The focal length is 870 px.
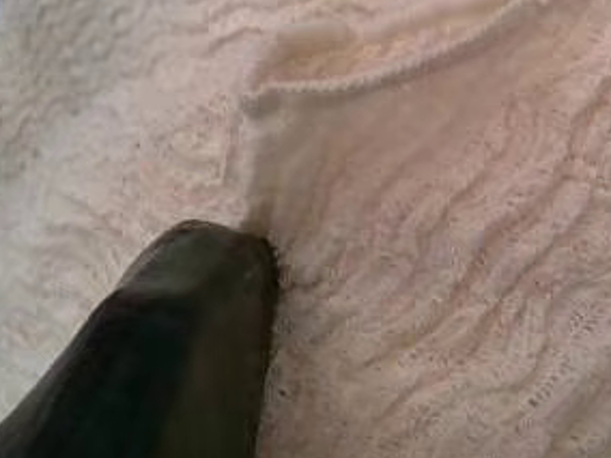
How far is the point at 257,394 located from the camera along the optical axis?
9.3 cm

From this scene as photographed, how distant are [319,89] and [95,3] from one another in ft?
0.167

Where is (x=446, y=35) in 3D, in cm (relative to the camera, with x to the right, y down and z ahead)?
(1.6, -2.1, 9.4)

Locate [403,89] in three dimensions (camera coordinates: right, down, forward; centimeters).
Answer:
(1.0, -1.5, 9.1)

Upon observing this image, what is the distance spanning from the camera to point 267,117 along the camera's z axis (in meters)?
0.092

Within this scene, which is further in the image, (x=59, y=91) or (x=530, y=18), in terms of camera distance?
(x=59, y=91)

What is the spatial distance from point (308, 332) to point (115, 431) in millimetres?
32

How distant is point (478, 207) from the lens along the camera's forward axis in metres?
0.090

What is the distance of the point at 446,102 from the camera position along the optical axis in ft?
0.297

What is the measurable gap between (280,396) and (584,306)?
0.110 ft

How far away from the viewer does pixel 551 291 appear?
8.8 centimetres

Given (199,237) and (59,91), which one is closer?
(199,237)

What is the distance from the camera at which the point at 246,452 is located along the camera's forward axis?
90 millimetres

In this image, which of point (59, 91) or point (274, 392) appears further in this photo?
point (59, 91)

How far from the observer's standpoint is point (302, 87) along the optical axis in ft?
0.296

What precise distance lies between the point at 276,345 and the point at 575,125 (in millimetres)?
40

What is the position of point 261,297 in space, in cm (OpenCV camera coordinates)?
(-0.4, 0.7, 9.2)

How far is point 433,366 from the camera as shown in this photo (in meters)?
0.089

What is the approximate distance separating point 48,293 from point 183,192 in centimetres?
3.0

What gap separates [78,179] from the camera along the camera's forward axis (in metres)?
0.120
